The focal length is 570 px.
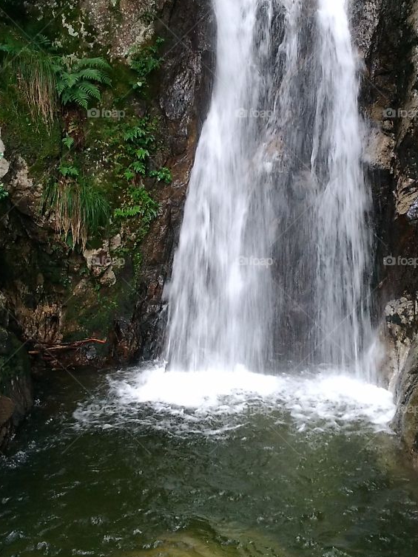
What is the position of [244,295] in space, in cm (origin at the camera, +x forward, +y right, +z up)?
(987, 62, -28)

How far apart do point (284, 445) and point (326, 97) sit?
20.4 feet

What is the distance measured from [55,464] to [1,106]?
5.34m

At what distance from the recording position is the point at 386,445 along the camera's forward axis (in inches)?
270

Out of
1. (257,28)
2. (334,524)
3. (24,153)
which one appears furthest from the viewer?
(257,28)

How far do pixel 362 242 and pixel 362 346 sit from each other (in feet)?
5.66

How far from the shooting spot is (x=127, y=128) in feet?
31.0

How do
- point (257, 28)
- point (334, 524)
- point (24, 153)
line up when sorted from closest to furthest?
point (334, 524), point (24, 153), point (257, 28)

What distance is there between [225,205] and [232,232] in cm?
50

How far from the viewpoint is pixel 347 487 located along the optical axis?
6120mm

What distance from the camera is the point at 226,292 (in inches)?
389

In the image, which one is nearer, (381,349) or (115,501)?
(115,501)

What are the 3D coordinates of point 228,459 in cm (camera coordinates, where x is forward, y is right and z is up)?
(669, 24, -203)

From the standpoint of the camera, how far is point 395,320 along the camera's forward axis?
28.6ft

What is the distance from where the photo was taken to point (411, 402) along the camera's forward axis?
260 inches

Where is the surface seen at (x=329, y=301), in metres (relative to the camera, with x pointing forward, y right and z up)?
(9.61, 2.04, -0.38)

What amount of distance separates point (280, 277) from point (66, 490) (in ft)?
16.8

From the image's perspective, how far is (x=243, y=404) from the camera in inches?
318

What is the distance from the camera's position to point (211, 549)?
5.26 m

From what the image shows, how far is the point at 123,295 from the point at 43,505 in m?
4.16

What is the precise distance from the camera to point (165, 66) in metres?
9.72

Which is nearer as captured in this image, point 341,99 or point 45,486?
point 45,486

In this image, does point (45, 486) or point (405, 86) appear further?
point (405, 86)
